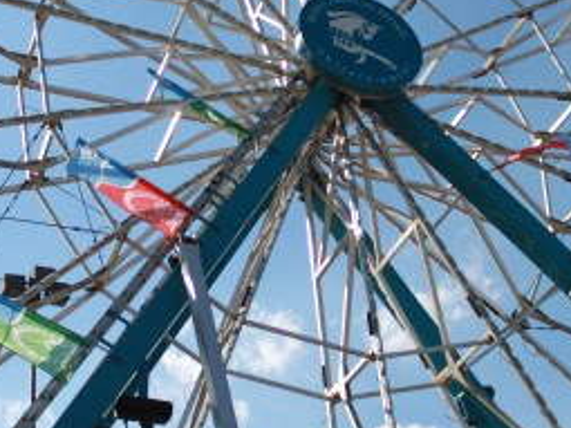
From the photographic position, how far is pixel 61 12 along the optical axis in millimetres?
13837

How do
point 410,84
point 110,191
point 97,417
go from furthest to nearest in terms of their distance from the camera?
point 410,84
point 110,191
point 97,417

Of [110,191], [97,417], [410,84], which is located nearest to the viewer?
[97,417]

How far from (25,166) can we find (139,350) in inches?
142

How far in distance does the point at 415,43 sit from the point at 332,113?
1.38 metres

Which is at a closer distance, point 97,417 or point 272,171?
point 97,417

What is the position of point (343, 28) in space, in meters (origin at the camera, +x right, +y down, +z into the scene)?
(0.62, -1.98, 15.32)

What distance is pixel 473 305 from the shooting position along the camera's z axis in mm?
16093

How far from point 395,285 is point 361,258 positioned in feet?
1.64

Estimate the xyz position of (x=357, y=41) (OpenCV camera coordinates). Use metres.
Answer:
(0.76, -1.83, 15.29)

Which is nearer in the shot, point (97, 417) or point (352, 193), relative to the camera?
point (97, 417)

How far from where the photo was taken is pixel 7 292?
1364 centimetres

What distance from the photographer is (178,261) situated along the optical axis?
12.1 metres

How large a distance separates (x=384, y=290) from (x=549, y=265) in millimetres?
2275

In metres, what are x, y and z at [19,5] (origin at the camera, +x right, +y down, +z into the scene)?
(-2.50, -1.95, 13.48)

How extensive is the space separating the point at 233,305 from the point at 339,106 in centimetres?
234

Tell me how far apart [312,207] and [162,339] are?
4.96m

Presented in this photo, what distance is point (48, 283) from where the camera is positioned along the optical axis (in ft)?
45.0

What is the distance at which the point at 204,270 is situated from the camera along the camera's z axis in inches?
487

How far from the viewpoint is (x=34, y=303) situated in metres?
13.6

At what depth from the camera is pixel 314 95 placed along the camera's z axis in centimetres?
1461

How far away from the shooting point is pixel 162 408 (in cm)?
1135
